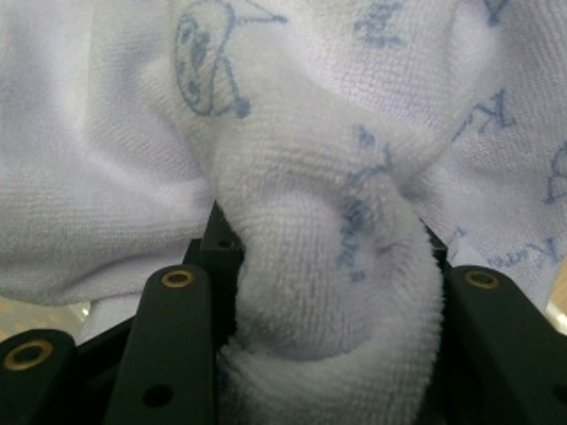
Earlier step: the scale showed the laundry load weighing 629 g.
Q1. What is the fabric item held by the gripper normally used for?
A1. Drying or wiping things

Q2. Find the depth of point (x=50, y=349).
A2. About 5.9 cm.

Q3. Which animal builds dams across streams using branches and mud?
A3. The beaver

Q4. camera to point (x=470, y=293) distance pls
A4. About 7.2 cm.

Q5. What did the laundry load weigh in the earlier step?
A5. 629 g

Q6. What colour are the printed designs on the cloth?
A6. Blue

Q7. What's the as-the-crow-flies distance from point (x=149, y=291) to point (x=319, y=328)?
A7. About 3.2 cm.

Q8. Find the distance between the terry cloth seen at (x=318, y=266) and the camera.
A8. About 6.9 cm.

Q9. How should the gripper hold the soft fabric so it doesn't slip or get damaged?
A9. Pinch a thick fold firmly and lift slowly so it doesn't snag.

